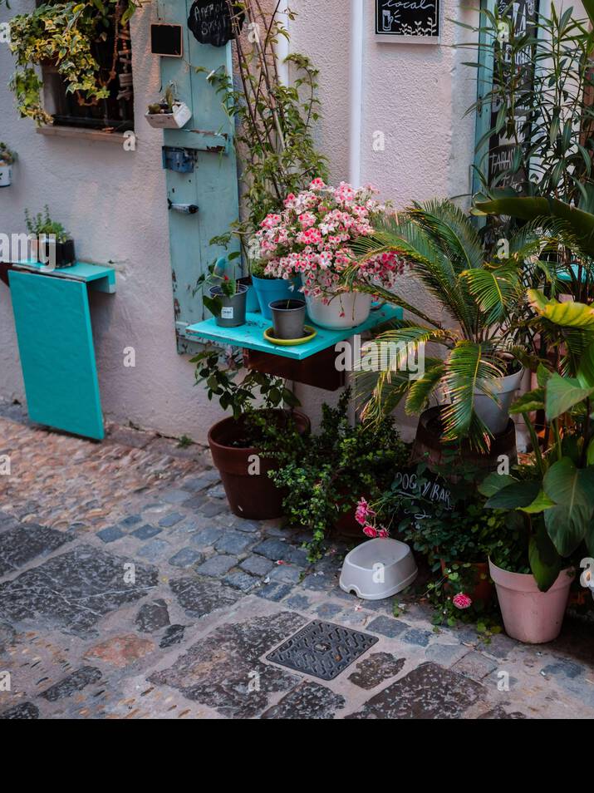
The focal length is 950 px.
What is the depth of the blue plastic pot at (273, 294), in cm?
503.5
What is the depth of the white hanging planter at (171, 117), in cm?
551.6
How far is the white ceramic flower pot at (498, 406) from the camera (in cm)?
450.4
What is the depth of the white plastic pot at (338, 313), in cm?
488.7
